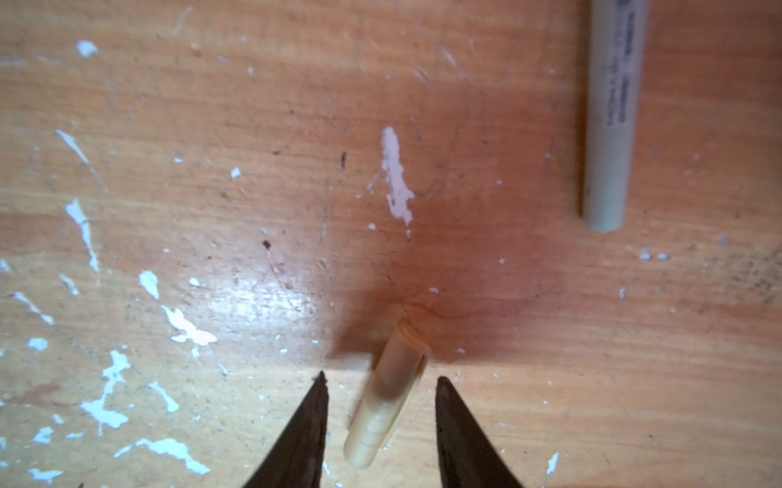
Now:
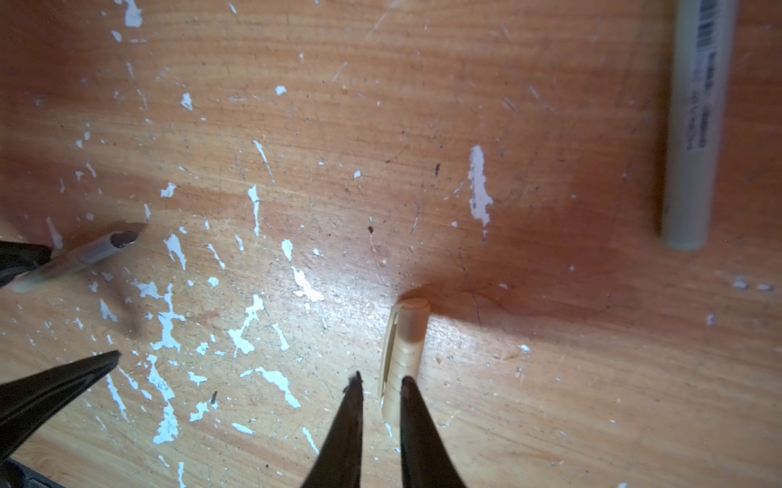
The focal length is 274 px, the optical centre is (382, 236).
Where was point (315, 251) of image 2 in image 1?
[193, 282]
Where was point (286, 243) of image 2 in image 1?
[146, 276]
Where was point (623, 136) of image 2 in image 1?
[545, 112]
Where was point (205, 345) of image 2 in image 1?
[48, 431]
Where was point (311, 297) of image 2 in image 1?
[199, 341]
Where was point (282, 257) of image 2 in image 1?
[145, 295]
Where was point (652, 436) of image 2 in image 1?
[578, 406]
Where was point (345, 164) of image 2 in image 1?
[215, 160]
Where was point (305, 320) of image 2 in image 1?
[195, 370]
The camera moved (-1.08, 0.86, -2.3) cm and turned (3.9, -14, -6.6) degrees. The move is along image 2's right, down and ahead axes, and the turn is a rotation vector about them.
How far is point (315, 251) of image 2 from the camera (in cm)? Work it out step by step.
Same point in image 1: (193, 282)
Lens distortion: small
Without the rotation = (193, 282) rotated by (-3.9, 14, 6.6) degrees = (273, 278)
Disparity in x = 273 - 315 = -42 px
Pixels from centre = 273 - 382 = -109 px
Depth = (focal length * move right - pixels from centre * move ahead) / disparity = (274 * (-1.08) - (-109) * (-2.3)) / (-42) = (-295.92 - 250.7) / (-42) = -546.62 / (-42) = 13.0 cm
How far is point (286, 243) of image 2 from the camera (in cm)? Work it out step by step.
Same point in image 1: (146, 276)
Lens distortion: small
Without the rotation = (146, 276) rotated by (-3.9, 14, 6.6) degrees = (239, 268)
Disparity in x = 239 - 286 = -47 px
Pixels from centre = 239 - 382 = -143 px
Depth = (focal length * move right - pixels from centre * move ahead) / disparity = (274 * (-1.08) - (-143) * (-2.3)) / (-47) = (-295.92 - 328.9) / (-47) = -624.82 / (-47) = 13.3 cm
